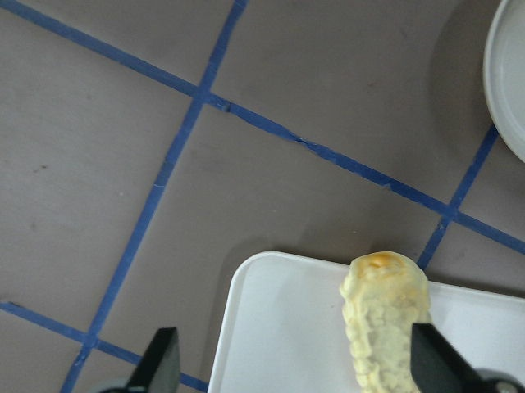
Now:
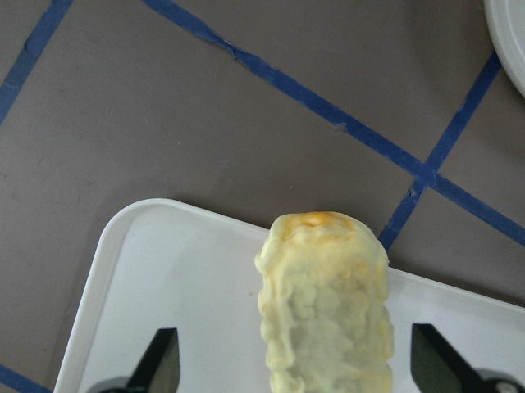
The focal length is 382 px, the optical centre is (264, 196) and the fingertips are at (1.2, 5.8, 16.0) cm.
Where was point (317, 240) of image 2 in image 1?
[381, 276]
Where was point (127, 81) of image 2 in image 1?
[236, 174]
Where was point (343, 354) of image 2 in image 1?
[403, 346]
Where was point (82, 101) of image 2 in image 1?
[207, 190]
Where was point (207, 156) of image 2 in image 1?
[295, 217]
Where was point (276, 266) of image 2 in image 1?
[356, 295]
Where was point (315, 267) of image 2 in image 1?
[382, 294]
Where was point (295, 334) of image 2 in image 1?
[371, 336]
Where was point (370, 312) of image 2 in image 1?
[419, 318]
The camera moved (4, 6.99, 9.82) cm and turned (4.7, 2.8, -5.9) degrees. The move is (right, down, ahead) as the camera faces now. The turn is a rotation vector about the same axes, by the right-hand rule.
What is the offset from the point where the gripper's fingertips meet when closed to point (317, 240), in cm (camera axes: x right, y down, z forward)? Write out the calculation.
In image 1: (381, 276)
Lens distortion: small
Corrected for the turn = (381, 276) rotated by (-4.7, -2.8, 5.9) degrees = (353, 319)
Shift in y = 319 - 240 = 79 px
Pixels from centre = 319 - 196 = 123 px
Depth = (focal length * move down - pixels from centre * move ahead) / shift = (382 * 6.99 - 123 * 9.82) / 79 = (2670.18 - 1207.86) / 79 = 1462.32 / 79 = 18.5 cm
Right of the camera = (x - centre x) * depth / focal length = (317 - 264) * 18.5 / 382 = 2.6 cm
Down from the camera = (y - centre y) * depth / focal length = (240 - 196) * 18.5 / 382 = 2.1 cm
From the fingertips = (right, down, depth) - fingertips = (2.6, 2.1, 18.5) - (1.2, 5.8, 16.0) = (1.4, -3.7, 2.5) cm
Between the fingers? no
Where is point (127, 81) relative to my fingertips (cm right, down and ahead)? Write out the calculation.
In image 1: (236, 174)
Lens distortion: small
Corrected for the turn = (236, 174) rotated by (-4.7, -2.8, 5.9) degrees = (218, 202)
Shift in y = 202 - 81 = 121 px
Pixels from centre = 202 - 196 = 6 px
Depth = (focal length * move down - pixels from centre * move ahead) / shift = (382 * 6.99 - 6 * 9.82) / 121 = (2670.18 - 58.92) / 121 = 2611.26 / 121 = 21.6 cm
Right of the camera = (x - centre x) * depth / focal length = (127 - 264) * 21.6 / 382 = -7.7 cm
Down from the camera = (y - centre y) * depth / focal length = (81 - 196) * 21.6 / 382 = -6.5 cm
From the fingertips = (right, down, depth) - fingertips = (-7.7, -6.5, 21.6) - (1.2, 5.8, 16.0) = (-8.9, -12.3, 5.6) cm
Between the fingers? no
